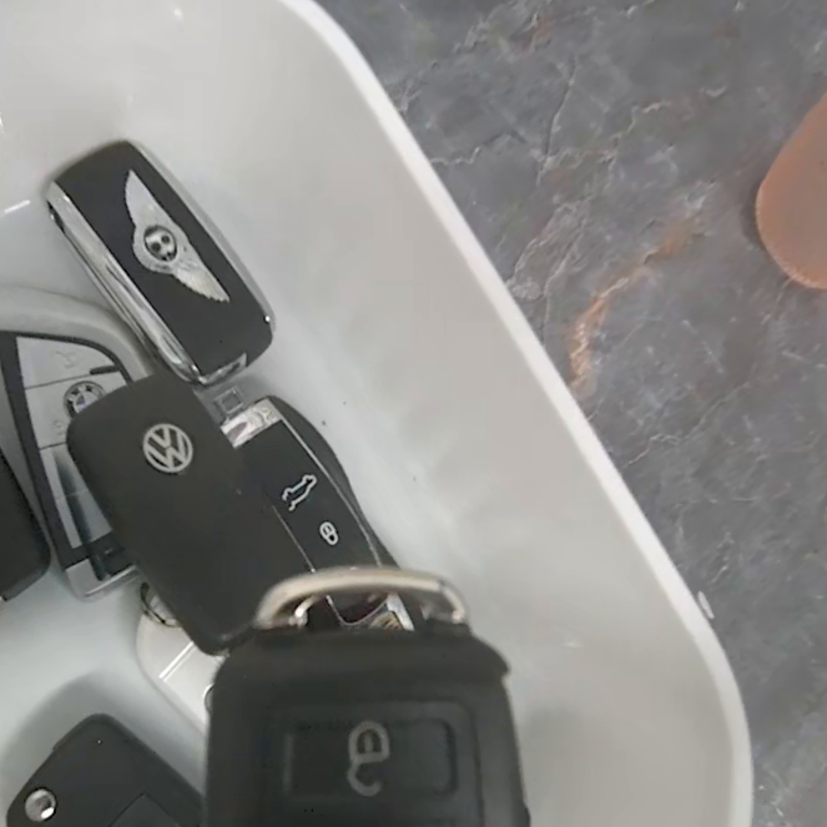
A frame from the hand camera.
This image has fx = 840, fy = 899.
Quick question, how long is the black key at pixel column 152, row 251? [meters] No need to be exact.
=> Approx. 0.07 m.
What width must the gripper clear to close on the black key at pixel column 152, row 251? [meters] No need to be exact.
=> Approx. 0.03 m.
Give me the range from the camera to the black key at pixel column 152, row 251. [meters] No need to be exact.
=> Approx. 0.22 m.
